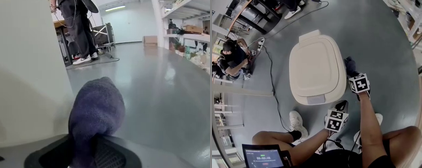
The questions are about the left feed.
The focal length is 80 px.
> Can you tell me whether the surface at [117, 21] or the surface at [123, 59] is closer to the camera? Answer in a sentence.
I'd say the surface at [123, 59].
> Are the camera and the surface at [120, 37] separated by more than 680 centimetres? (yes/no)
no
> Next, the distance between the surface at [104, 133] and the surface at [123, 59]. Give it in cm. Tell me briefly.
Roughly 106.4 centimetres in a straight line.
